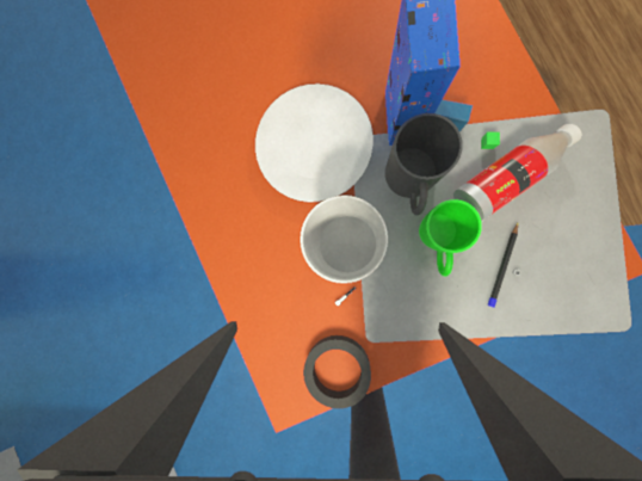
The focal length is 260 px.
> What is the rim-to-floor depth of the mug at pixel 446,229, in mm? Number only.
65
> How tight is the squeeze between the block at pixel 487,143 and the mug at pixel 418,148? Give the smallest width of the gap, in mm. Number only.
74
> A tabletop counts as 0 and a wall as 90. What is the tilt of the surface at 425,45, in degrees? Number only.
0
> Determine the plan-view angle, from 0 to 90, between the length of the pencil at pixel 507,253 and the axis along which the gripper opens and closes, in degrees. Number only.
72
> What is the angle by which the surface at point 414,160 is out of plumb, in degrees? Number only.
90
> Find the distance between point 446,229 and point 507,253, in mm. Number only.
96
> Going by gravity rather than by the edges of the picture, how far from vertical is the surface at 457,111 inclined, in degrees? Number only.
89
